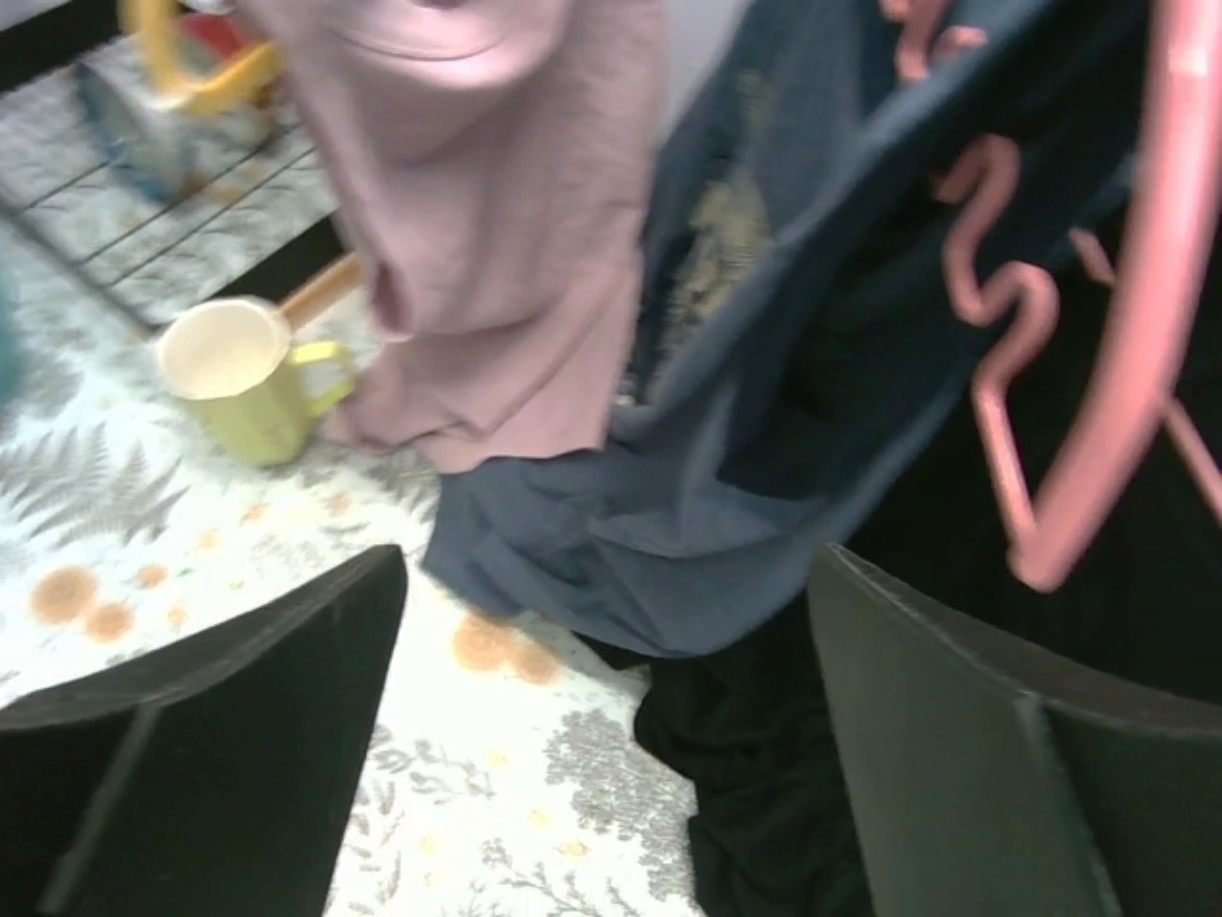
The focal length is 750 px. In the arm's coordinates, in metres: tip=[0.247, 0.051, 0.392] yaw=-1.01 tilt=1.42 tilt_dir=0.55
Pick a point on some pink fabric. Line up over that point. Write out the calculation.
Pink fabric: pixel (485, 128)
Spot straight below the gripper: (557, 805)
Error right in the picture: about -0.060 m
Error up in the picture: about 0.318 m
Picture right, in the arm's axes = (cos(yaw), sin(yaw)) = (cos(-1.01), sin(-1.01)) = (0.532, -0.847)
Picture up, in the arm's axes = (-sin(yaw), cos(yaw)) = (0.847, 0.532)
Move = error right * picture right + error up * picture up = -0.060 * (0.532, -0.847) + 0.318 * (0.847, 0.532) = (0.237, 0.220) m
New position = tip + move = (0.247, 0.051) + (0.237, 0.220) = (0.484, 0.271) m
Length of the move = sqrt(0.237^2 + 0.220^2) = 0.323 m
Lined up already (within 0.02 m)? 0.323 >= 0.02, so no
